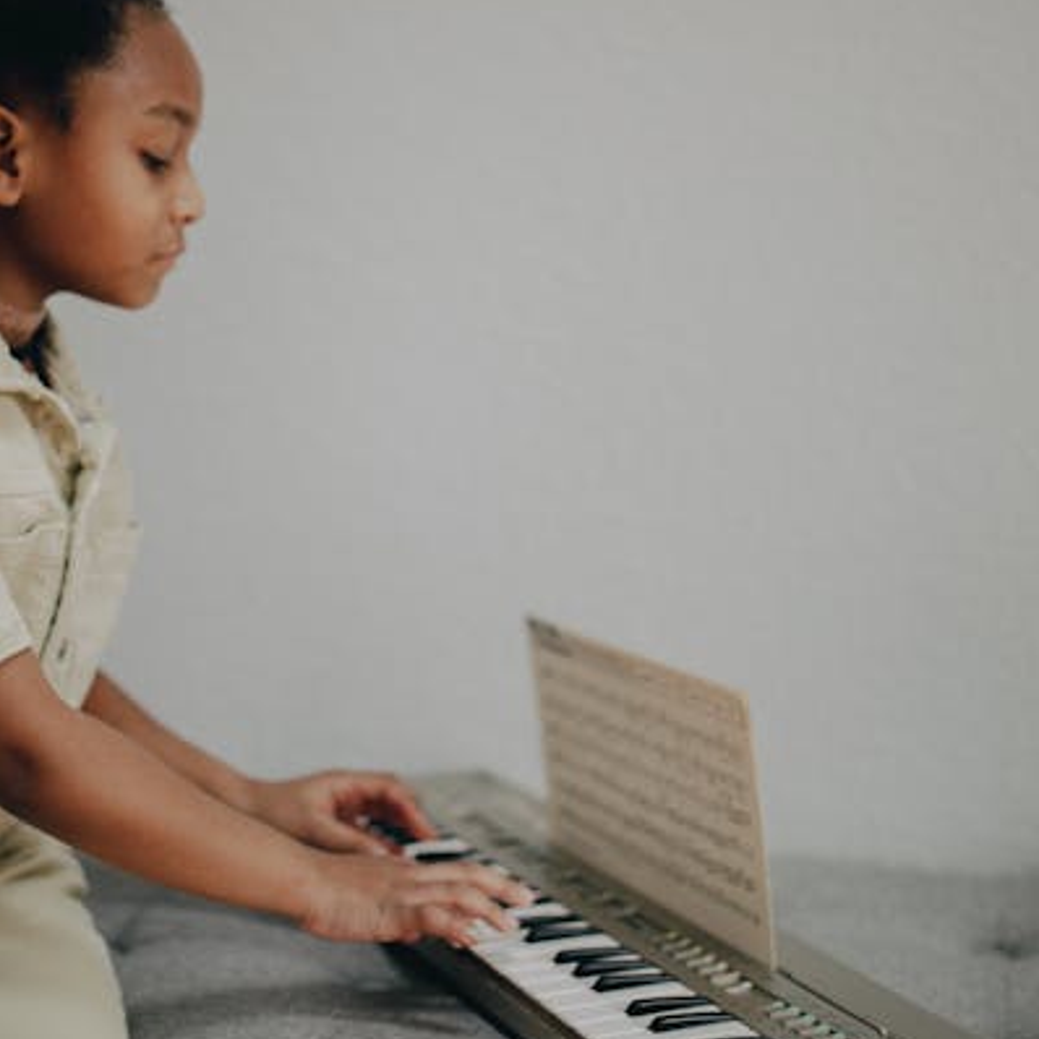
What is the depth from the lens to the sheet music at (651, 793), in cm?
113.4
